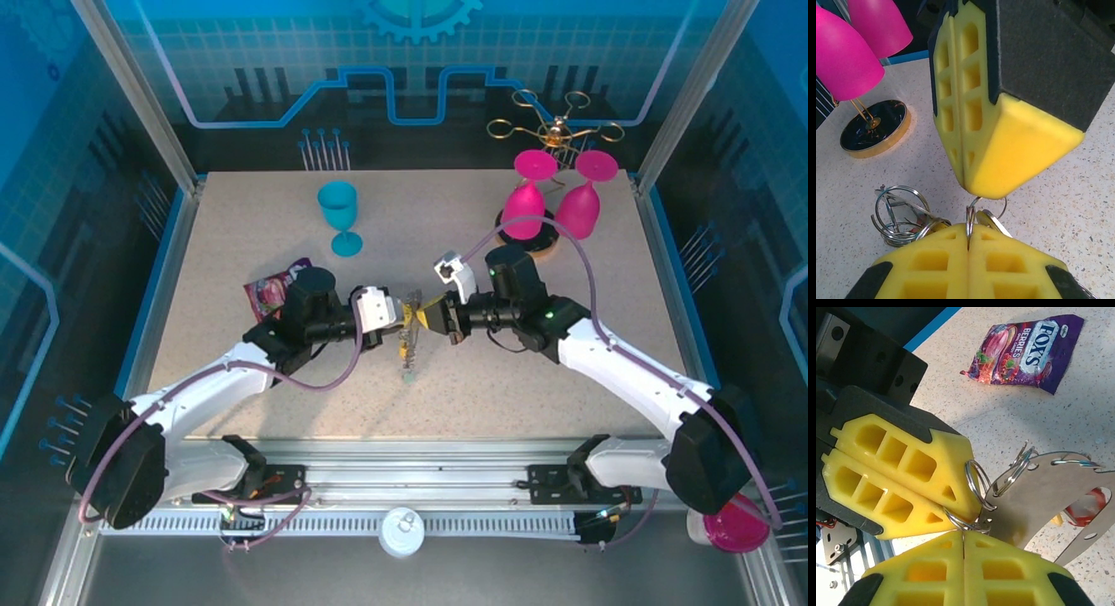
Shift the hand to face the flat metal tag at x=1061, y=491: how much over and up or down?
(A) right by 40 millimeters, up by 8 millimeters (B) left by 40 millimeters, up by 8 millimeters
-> (A)
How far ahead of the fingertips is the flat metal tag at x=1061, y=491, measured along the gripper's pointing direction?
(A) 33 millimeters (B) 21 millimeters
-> (B)
